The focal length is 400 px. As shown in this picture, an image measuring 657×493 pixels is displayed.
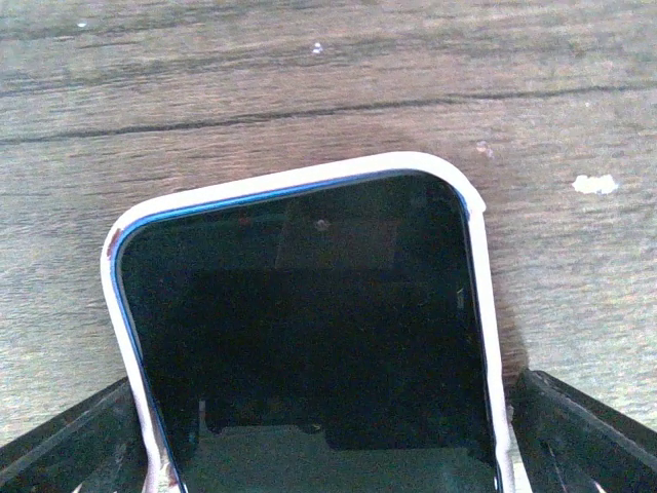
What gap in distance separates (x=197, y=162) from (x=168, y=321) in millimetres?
35

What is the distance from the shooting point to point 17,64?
0.267 ft

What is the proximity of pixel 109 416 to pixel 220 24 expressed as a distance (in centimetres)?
7.9

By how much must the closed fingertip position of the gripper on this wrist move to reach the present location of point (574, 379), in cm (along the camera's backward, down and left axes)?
(-0.2, -0.3, -5.8)

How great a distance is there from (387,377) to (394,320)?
0.01m

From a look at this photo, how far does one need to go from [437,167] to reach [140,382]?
7.9 cm

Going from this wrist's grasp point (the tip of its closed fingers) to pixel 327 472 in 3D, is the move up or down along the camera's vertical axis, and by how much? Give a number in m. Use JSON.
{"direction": "down", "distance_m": 0.018}

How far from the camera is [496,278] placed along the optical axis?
91 millimetres

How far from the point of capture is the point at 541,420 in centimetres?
8.1

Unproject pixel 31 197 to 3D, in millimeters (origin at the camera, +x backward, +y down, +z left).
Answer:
(-87, -11, 66)

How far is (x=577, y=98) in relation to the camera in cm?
8.3

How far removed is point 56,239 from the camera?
8.9 centimetres

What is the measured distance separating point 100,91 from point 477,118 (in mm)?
79

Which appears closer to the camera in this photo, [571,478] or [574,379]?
[571,478]

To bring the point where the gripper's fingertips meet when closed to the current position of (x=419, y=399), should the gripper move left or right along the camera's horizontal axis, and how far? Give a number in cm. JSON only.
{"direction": "right", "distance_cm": 1.9}

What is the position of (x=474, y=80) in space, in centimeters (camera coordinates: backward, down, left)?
(-8.3, -3.5, -2.9)

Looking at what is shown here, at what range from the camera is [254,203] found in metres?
0.09

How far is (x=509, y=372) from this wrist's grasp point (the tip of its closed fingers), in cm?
4.2

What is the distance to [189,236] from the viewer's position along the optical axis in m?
0.09

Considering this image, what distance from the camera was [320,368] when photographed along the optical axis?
9.0 cm

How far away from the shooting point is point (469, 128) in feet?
0.28

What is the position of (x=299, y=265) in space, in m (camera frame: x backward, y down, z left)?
(-0.087, 0.003, 0.007)

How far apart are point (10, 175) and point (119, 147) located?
0.03 metres
